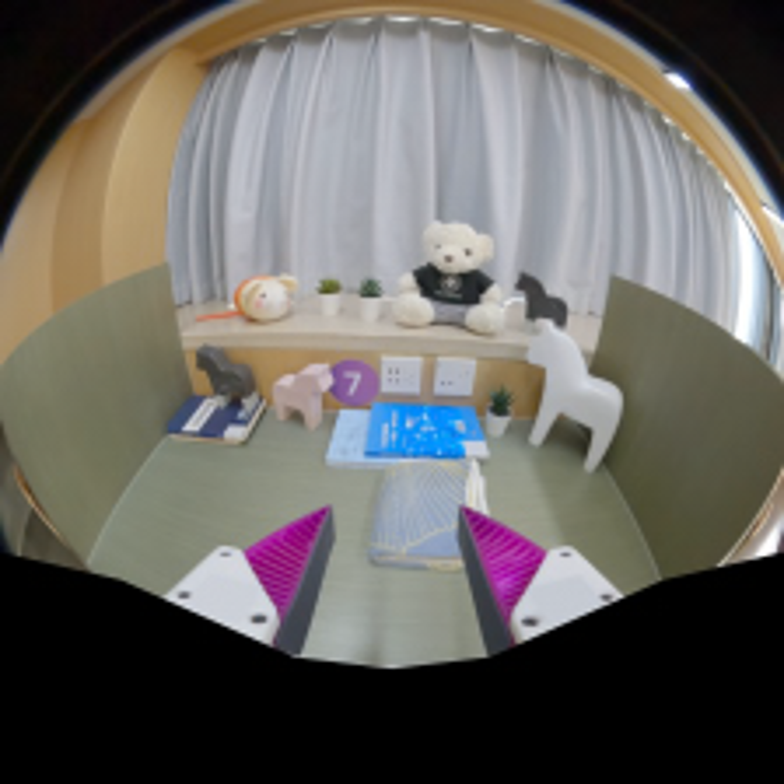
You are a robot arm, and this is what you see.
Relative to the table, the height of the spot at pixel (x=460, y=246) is 38 centimetres.
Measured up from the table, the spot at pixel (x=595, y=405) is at 15 centimetres.
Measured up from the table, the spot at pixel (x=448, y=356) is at 15 centimetres.
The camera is 41 centimetres above the table.
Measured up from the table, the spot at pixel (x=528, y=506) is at 0 centimetres.
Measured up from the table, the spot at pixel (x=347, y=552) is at 0 centimetres.
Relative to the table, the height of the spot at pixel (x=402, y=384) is 8 centimetres.
